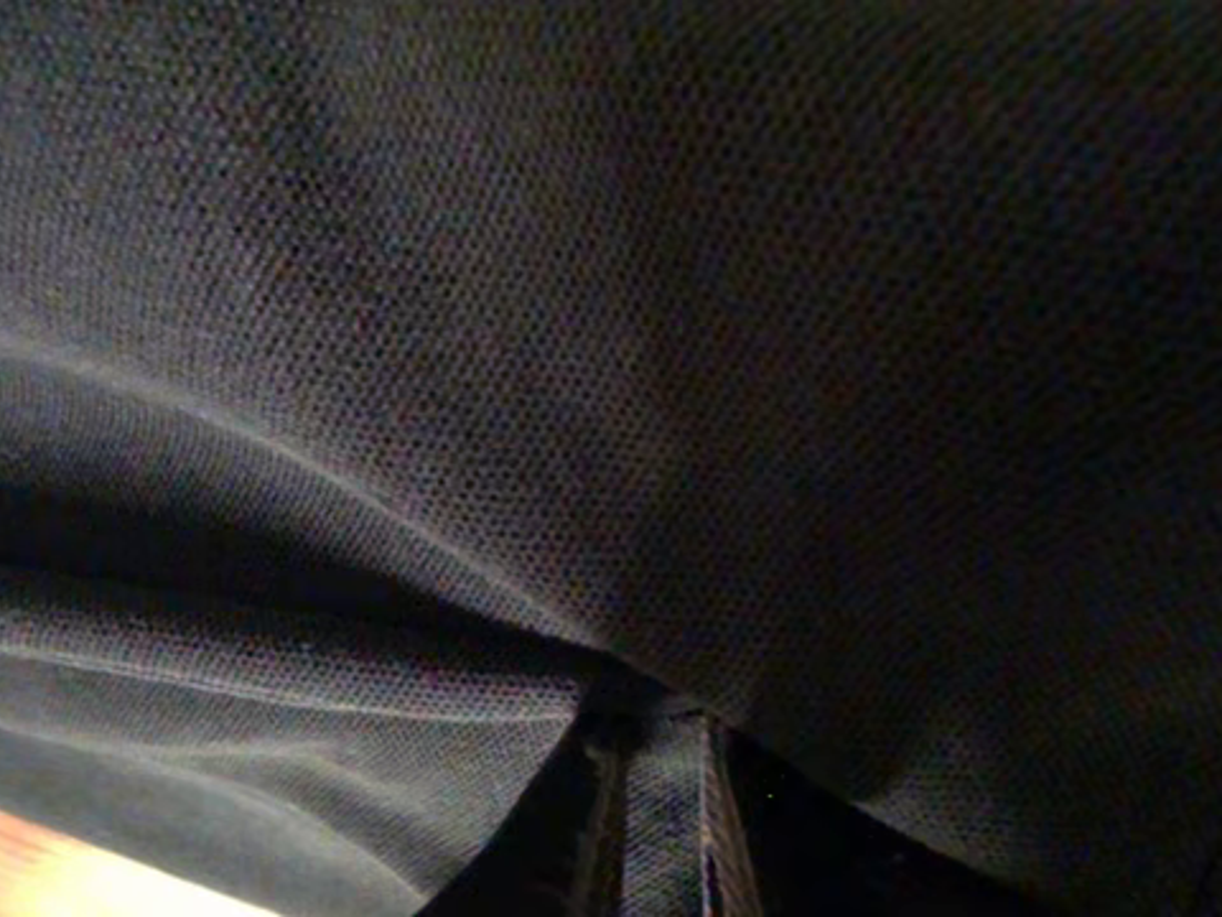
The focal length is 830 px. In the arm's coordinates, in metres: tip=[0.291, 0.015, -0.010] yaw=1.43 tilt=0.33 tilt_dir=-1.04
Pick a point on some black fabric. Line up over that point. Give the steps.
Black fabric: at (861, 365)
Where the gripper would land: (673, 758)
Error right in the image ≈ 0.015 m
Error up in the image ≈ 0.053 m
Image right, in the arm's axes = (cos(yaw), sin(yaw)) = (cos(1.43), sin(1.43)) = (0.140, 0.990)
Image up, in the arm's axes = (-sin(yaw), cos(yaw)) = (-0.990, 0.140)
Move = error right × image right + error up × image up = 0.015 × (0.140, 0.990) + 0.053 × (-0.990, 0.140) = (-0.050, 0.022) m
Target = tip + move = (0.291, 0.015) + (-0.050, 0.022) = (0.241, 0.037) m
Length of the move = √((-0.050)² + 0.022²) = 0.055 m
Lined up before the move (within 0.02 m)? 0.055 ≥ 0.02, so no
